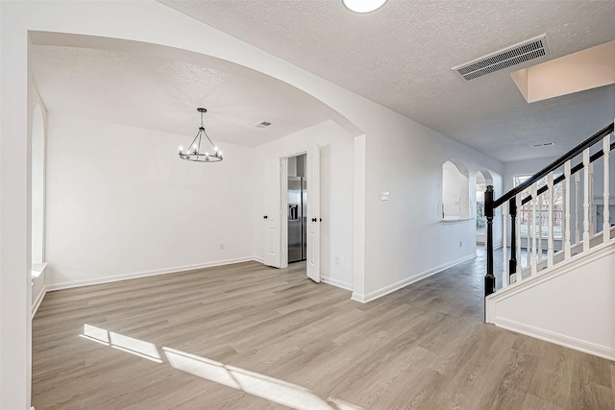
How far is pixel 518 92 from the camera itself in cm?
311

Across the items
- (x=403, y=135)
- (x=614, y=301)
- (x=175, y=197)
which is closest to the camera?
(x=614, y=301)

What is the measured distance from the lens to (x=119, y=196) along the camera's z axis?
14.5ft

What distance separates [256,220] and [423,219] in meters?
3.58

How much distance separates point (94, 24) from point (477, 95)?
3.80 meters

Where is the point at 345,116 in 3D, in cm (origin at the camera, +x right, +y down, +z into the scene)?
(45, -105, 305)

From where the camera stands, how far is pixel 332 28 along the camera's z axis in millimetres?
2020

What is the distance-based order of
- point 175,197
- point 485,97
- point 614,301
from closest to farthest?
point 614,301
point 485,97
point 175,197

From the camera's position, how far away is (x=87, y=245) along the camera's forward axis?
4117mm

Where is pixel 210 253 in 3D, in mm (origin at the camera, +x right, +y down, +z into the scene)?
(-2021, 1025, 5375)

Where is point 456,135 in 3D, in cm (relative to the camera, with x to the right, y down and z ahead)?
(292, -135, 502)

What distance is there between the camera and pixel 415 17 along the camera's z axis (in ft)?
6.19

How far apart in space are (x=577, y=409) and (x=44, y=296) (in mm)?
5613

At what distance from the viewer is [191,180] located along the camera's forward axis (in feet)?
17.0

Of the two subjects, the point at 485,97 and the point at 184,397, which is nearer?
the point at 184,397

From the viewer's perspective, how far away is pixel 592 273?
2.17 meters

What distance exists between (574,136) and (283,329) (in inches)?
254

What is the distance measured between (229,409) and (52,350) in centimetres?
184

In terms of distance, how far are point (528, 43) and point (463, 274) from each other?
3.78 metres

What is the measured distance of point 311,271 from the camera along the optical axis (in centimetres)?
438

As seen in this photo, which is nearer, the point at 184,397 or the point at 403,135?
the point at 184,397

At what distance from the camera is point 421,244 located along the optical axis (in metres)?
4.44

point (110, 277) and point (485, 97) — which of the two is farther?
point (110, 277)
